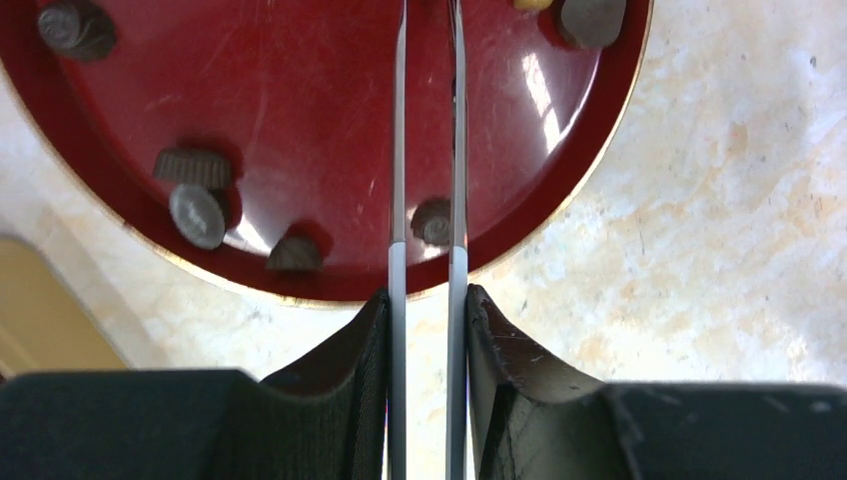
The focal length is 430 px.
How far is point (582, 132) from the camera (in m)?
0.24
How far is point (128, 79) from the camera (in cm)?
21.6
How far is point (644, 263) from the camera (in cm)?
28.2
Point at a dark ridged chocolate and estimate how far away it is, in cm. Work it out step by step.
Position in the image: (198, 167)
Edge pixels: (191, 184), (197, 149)
Apparent size = √((197 - 191)² + (184 - 149)²) = 36 px
True size ≈ 1.8 cm
Depth = focal length · true size / apparent size = 430 · 1.8 / 36 = 21.5 cm
